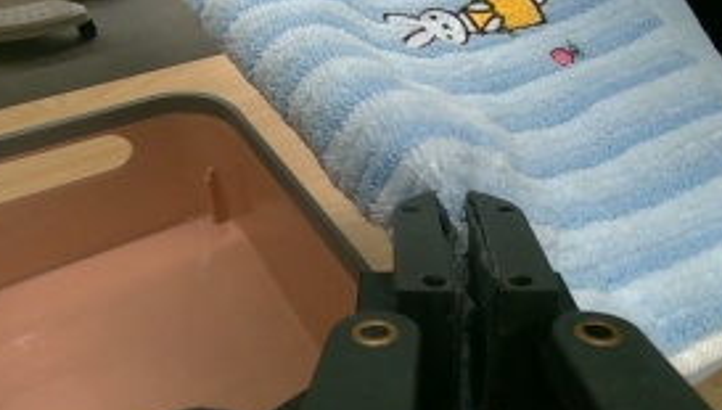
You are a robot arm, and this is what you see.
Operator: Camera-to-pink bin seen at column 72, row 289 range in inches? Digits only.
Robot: 12.9
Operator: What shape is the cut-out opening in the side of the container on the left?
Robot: It is a long slot with a rounded end.
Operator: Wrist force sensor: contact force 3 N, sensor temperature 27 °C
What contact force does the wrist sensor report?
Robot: The wrist sensor reports a contact force of 3 N.
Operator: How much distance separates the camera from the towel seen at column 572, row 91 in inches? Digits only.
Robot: 6.8
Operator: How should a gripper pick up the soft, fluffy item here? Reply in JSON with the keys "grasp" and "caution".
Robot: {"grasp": "pinch a raised fold of the fabric and lift slowly", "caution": "avoid snagging the loops or the embroidery"}
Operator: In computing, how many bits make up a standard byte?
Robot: Eight bits
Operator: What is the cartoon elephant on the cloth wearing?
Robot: The cartoon animal on the cloth is a white rabbit, not an elephant, and it is wearing yellow.
